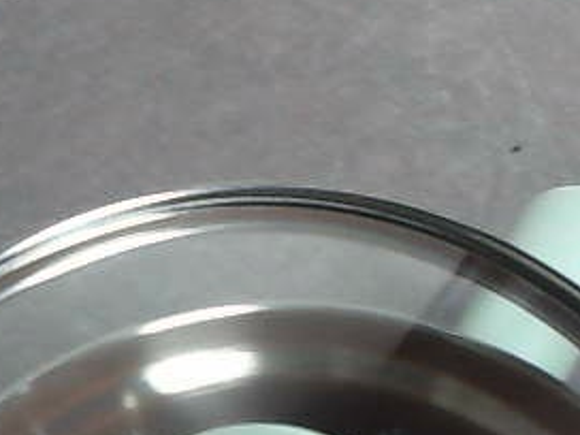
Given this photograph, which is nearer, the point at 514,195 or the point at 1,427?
the point at 1,427

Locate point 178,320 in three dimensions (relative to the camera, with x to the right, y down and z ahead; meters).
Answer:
(-0.021, 0.020, 0.184)

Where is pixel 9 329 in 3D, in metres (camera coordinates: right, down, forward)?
(-0.051, 0.020, 0.174)

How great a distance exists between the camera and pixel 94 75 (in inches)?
19.38

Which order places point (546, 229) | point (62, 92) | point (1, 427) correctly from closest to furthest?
1. point (1, 427)
2. point (546, 229)
3. point (62, 92)

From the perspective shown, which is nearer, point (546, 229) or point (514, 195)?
point (546, 229)

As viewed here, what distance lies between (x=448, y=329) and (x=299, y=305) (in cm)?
2.8

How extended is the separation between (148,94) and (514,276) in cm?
33.2

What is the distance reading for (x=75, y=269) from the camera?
0.180m

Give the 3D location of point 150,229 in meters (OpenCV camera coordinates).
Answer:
(-0.027, 0.002, 0.186)

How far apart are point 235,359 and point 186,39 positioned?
1.168 ft

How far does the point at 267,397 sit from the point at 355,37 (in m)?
0.362

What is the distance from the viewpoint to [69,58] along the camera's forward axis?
502 mm

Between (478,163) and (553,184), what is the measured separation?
3.4cm

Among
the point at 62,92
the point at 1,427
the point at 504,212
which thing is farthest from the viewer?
the point at 62,92

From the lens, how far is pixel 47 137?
1.507ft

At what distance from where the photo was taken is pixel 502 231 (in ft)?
1.379

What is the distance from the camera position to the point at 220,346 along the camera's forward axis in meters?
0.184

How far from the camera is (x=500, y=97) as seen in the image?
485 millimetres

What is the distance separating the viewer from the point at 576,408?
16.9 centimetres

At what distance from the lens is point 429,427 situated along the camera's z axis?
0.580 feet

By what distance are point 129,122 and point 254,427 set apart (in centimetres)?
37.5
